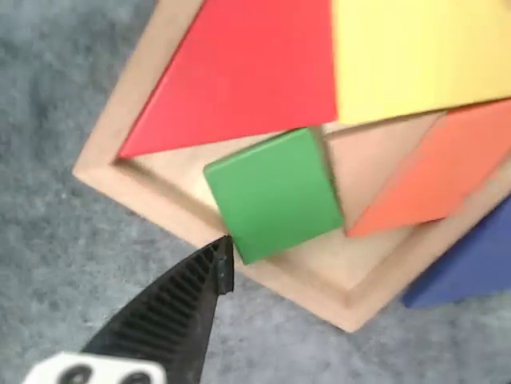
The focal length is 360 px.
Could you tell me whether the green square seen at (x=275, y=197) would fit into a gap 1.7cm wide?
No
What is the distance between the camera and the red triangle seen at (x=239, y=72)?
10.6cm
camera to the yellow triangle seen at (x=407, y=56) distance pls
10.7cm
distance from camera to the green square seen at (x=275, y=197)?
12.3cm
